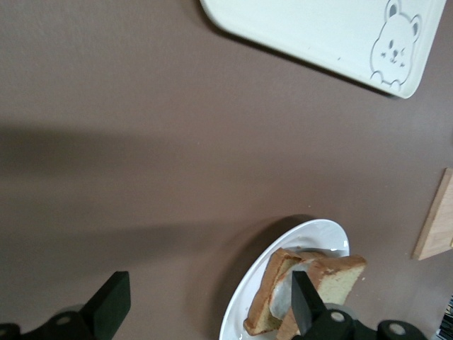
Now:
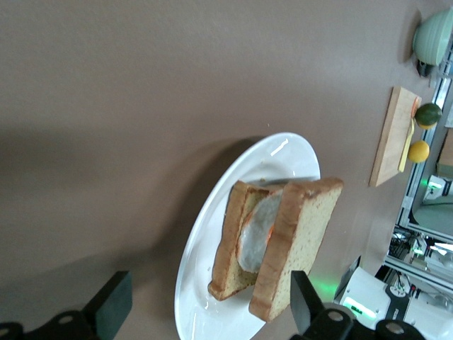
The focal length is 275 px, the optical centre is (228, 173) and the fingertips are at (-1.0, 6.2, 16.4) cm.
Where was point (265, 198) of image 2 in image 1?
[297, 264]
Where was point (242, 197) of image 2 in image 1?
[279, 261]
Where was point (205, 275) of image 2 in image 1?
[243, 313]
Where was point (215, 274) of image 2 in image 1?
[250, 313]
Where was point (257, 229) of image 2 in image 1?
[288, 286]
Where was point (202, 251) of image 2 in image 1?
[244, 295]
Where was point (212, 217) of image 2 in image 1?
[256, 271]
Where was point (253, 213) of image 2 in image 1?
[286, 274]
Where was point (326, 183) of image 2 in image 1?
[348, 262]
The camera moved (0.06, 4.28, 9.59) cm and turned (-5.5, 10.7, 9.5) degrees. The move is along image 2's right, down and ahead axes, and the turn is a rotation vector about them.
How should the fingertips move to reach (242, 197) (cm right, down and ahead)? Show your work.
In image 1: (279, 261)
Lens distortion: small
Without the rotation = (279, 261) rotated by (5.5, -10.7, -9.5) degrees = (238, 226)
Parallax in y = 226 - 197 = 29 px
Pixels from centre = 226 - 173 = 53 px
Depth = (focal length * move down - pixels from centre * move ahead) / parallax = (275 * 4.28 - 53 * 9.59) / 29 = (1177 - 508.27) / 29 = 668.73 / 29 = 23.1 cm
Right of the camera = (x - centre x) * depth / focal length = (242 - 228) * 23.1 / 275 = 1.2 cm
Down from the camera = (y - centre y) * depth / focal length = (197 - 173) * 23.1 / 275 = 2.0 cm
Offset = (right, down, depth) - fingertips = (1.2, 2.0, 23.1) - (-1.0, 6.2, 16.4) = (2.2, -4.2, 6.7) cm
Would closing now pinch that exact spot? no
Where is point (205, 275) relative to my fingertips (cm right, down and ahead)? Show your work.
In image 1: (243, 313)
Lens distortion: small
Without the rotation = (243, 313) rotated by (5.5, -10.7, -9.5) degrees = (212, 281)
Parallax in x = 212 - 205 = 7 px, too small to triangulate
Depth by eye: about 22.6 cm
Right of the camera = (x - centre x) * depth / focal length = (205 - 228) * 22.6 / 275 = -1.9 cm
Down from the camera = (y - centre y) * depth / focal length = (275 - 173) * 22.6 / 275 = 8.4 cm
Offset = (right, down, depth) - fingertips = (-1.9, 8.4, 22.6) - (-1.0, 6.2, 16.4) = (-0.9, 2.2, 6.2) cm
Would closing now pinch that exact spot? no
